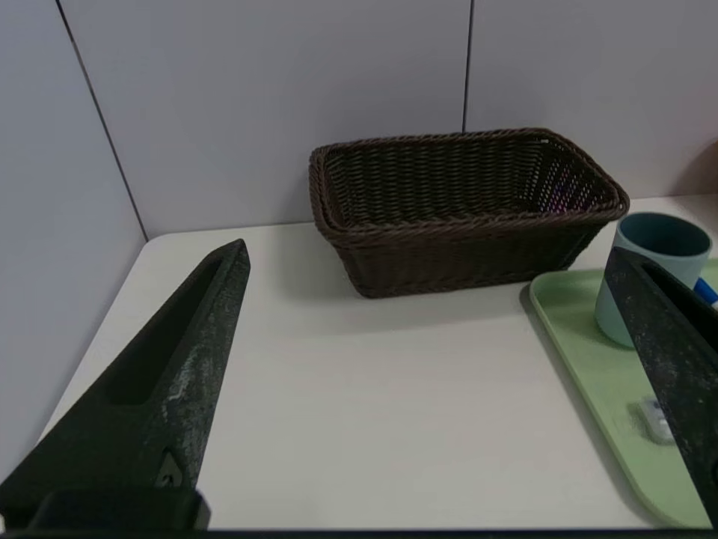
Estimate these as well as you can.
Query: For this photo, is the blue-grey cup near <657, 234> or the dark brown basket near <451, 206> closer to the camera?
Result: The blue-grey cup is the nearer one.
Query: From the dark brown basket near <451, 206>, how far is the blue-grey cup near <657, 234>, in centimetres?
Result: That's roughly 24.7 centimetres.
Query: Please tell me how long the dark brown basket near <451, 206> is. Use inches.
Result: It's 11.4 inches long.
